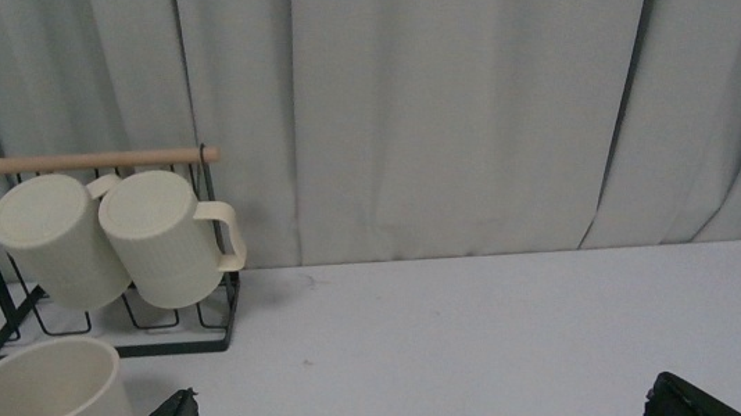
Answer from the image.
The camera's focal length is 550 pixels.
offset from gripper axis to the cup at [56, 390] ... Left by 0.229 meters, down by 0.210 meters
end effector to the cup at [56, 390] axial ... 0.228 meters
